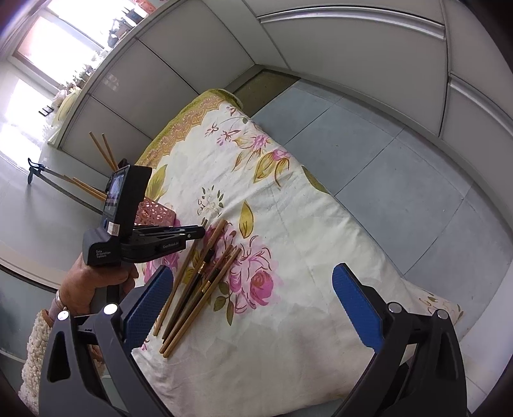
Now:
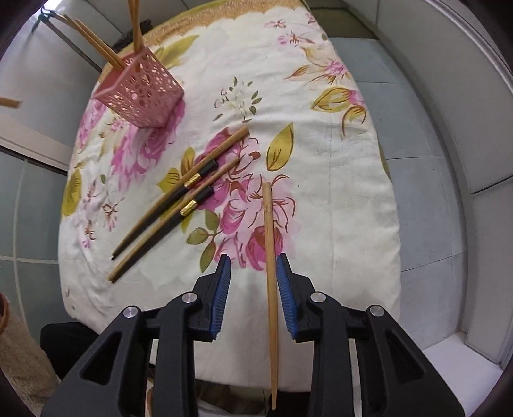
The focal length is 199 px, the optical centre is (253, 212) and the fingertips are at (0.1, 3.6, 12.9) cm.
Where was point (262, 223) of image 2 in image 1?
[254, 273]
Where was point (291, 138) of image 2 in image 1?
[249, 210]
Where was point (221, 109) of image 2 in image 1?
[203, 214]
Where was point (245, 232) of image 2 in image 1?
[246, 284]
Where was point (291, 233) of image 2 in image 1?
[274, 269]
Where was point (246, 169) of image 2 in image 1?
[231, 245]
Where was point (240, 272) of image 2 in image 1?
[254, 313]
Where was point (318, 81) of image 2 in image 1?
[251, 160]
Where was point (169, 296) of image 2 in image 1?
[216, 356]
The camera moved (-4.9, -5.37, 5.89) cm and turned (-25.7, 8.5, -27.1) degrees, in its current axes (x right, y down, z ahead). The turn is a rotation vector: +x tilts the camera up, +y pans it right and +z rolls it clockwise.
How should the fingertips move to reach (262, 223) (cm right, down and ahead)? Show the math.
Same point in image 1: (254, 273)
Lens distortion: small
Without the rotation = (254, 273) rotated by (25.7, -8.5, 27.1) degrees = (219, 172)
Parallax in y = 172 − 223 = -51 px
Pixels from centre = 172 − 212 = -40 px
Depth = (focal length × move down − pixels from centre × move ahead) / parallax = (199 × (-5.37) − (-40) × 5.89) / (-51) = (-1068.63 − (-235.6)) / (-51) = -833.03 / (-51) = 16.3 cm
Right of the camera = (x − centre x) × depth / focal length = (262 − 253) × 16.3 / 199 = 0.7 cm
Down from the camera = (y − centre y) × depth / focal length = (223 − 212) × 16.3 / 199 = 0.9 cm
Offset = (right, down, depth) − fingertips = (0.7, 0.9, 16.3) − (0.1, 3.6, 12.9) = (0.6, -2.7, 3.4) cm
Between the fingers? no
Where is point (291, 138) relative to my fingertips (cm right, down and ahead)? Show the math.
Same point in image 1: (249, 210)
Lens distortion: small
Without the rotation = (249, 210) rotated by (25.7, -8.5, 27.1) degrees = (242, 107)
Parallax in x = 242 − 291 = -49 px
Pixels from centre = 242 − 253 = -11 px
Depth = (focal length × move right − pixels from centre × move ahead) / parallax = (199 × (-4.9) − (-11) × 5.89) / (-49) = (-975.1 − (-64.79)) / (-49) = -910.31 / (-49) = 18.6 cm
Right of the camera ≈ 3.9 cm
Down from the camera ≈ -7.4 cm
Offset = (right, down, depth) − fingertips = (3.9, -7.4, 18.6) − (0.1, 3.6, 12.9) = (3.8, -11.0, 5.7) cm
Between the fingers? no
